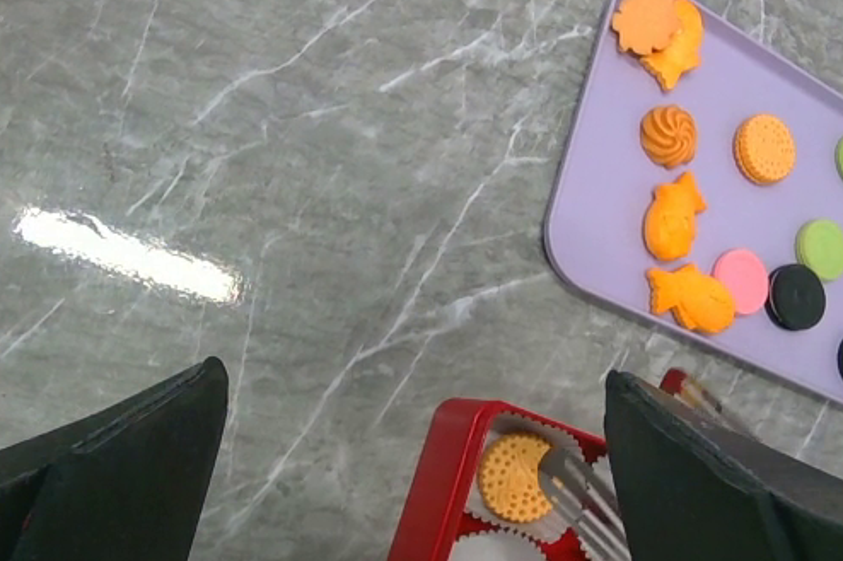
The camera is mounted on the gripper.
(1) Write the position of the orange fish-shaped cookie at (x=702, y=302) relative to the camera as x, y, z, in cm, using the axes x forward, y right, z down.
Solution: (41.7, 16.4, 0.0)
